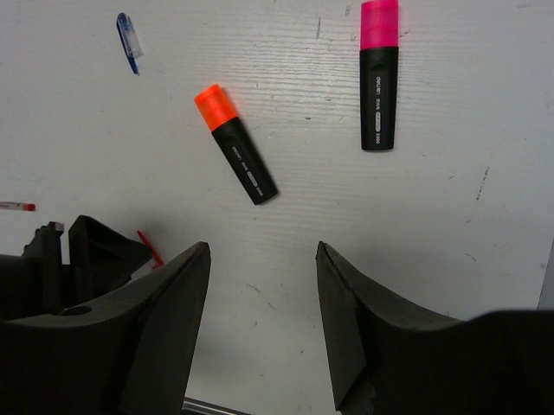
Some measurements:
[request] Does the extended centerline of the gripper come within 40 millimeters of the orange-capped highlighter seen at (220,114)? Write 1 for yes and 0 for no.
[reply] 0
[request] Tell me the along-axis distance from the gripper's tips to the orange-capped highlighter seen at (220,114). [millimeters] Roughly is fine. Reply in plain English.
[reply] The gripper's remaining advance to be level with the orange-capped highlighter seen at (220,114) is 159 millimeters.
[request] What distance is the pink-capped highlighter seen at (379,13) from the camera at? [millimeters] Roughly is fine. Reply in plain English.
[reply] The z-distance from the camera to the pink-capped highlighter seen at (379,13) is 238 millimeters.
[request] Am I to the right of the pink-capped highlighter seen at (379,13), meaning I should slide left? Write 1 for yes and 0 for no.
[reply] 0
